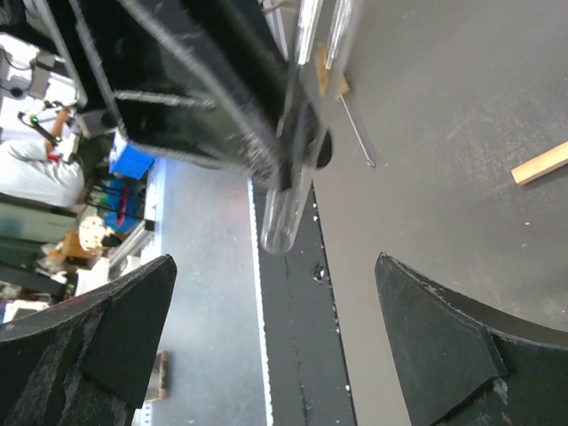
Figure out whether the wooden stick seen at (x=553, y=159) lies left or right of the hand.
Right
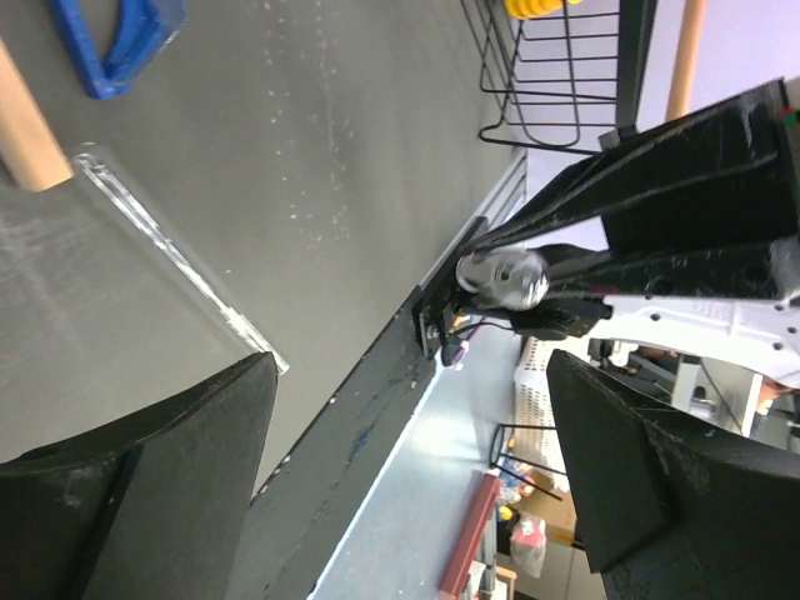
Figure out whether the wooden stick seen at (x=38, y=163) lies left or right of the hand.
Left
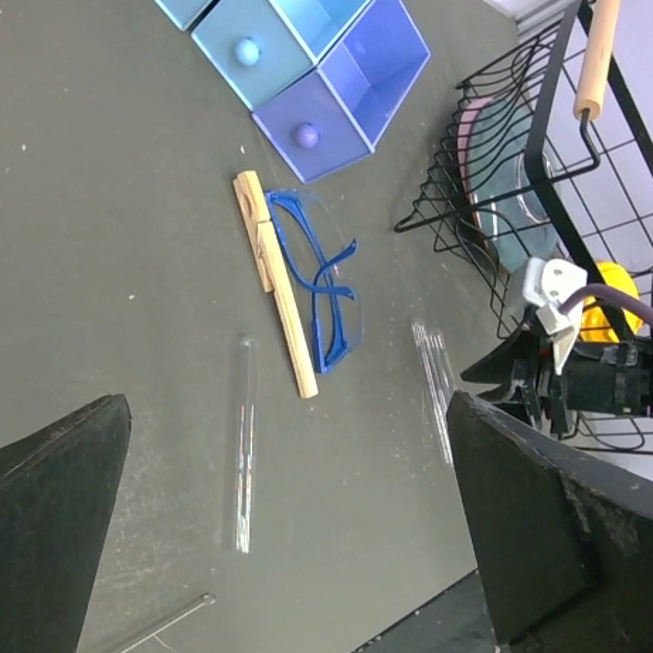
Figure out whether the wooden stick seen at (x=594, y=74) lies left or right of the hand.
Right
